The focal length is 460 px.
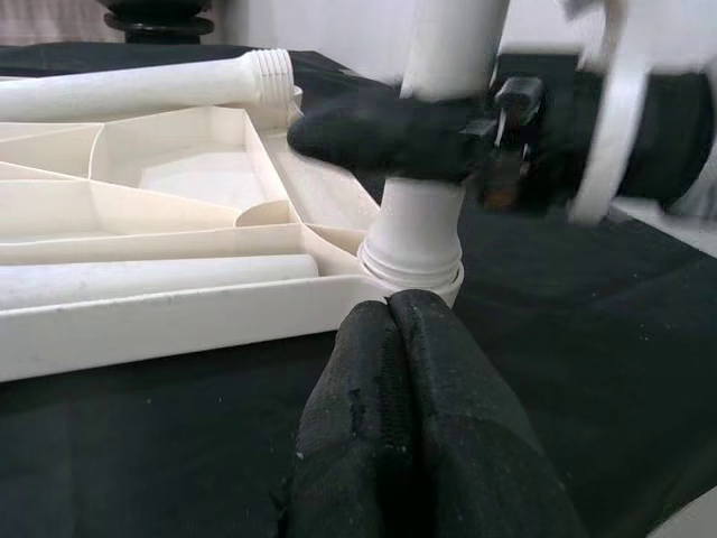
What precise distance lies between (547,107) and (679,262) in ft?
1.01

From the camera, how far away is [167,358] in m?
0.22

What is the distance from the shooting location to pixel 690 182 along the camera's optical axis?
15.1cm

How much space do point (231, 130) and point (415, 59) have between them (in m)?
0.27

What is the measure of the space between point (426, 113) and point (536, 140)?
0.04 m

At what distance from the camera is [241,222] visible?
0.830 feet

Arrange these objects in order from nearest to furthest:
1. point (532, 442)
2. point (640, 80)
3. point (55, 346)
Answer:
point (532, 442)
point (640, 80)
point (55, 346)

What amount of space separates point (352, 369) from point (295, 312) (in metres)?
0.16

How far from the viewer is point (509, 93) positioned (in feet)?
0.48

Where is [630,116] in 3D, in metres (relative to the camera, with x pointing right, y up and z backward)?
(0.081, 0.050, -0.143)

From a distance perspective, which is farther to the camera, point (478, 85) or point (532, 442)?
point (478, 85)

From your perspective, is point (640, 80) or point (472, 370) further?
point (640, 80)

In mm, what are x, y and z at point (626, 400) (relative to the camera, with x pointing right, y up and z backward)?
(131, -66, -238)

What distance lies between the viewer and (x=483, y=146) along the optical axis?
0.15 m

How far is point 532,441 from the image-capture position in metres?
0.06

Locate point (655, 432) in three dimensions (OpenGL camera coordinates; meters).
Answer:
(0.139, -0.078, -0.226)

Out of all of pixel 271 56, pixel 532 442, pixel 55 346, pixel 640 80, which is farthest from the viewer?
pixel 271 56

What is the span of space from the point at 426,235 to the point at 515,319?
92 millimetres

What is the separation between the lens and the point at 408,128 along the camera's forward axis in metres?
0.16

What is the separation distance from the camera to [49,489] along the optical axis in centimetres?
16.3

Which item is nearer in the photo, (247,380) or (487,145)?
(487,145)

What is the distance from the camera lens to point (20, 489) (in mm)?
161

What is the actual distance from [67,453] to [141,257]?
94 millimetres
